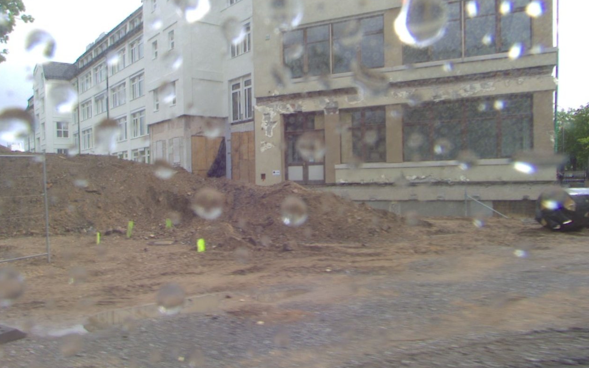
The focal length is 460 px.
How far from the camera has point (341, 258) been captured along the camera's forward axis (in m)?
9.07

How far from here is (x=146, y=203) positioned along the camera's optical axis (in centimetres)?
1371

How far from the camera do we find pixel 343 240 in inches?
440

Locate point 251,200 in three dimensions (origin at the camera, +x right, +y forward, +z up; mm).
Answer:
(-1210, 12964, -451)

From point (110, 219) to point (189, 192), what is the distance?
2.58 m

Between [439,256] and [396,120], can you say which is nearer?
[439,256]

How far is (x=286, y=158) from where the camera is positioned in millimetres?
23955

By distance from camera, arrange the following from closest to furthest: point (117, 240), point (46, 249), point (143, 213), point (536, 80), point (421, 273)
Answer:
point (421, 273) < point (46, 249) < point (117, 240) < point (143, 213) < point (536, 80)

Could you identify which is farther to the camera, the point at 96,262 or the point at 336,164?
the point at 336,164

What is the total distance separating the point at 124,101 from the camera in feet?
175

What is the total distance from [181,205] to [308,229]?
4492mm

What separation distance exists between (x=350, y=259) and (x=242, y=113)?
26.6m

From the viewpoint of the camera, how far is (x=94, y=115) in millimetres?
61429

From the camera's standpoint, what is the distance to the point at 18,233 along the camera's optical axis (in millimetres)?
11073

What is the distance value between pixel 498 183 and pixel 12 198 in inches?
720

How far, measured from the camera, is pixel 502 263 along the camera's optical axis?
8626 millimetres

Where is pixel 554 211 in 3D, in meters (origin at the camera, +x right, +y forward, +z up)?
(6.74, 12.87, -0.70)

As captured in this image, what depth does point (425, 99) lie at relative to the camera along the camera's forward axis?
69.6 feet

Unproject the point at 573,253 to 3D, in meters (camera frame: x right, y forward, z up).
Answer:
(5.38, 9.61, -1.29)

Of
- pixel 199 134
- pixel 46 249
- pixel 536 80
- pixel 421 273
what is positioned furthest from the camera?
pixel 199 134

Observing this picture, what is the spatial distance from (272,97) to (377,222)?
13250 mm

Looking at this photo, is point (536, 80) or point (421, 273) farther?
point (536, 80)

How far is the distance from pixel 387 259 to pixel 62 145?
7106 centimetres
